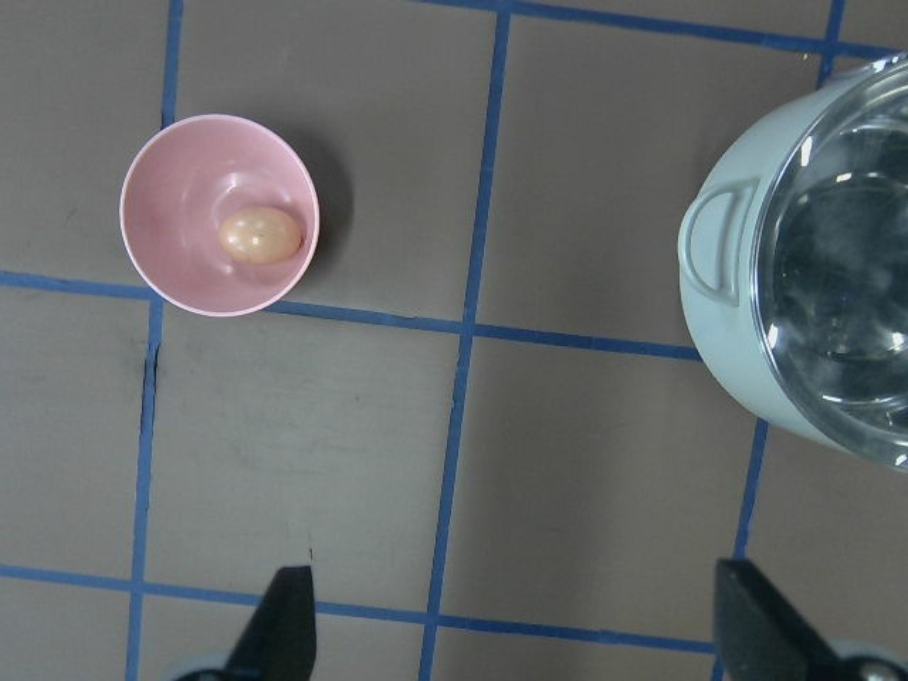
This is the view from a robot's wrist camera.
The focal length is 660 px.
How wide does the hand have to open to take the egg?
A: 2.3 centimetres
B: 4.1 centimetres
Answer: B
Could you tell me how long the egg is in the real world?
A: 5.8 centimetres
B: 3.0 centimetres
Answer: A
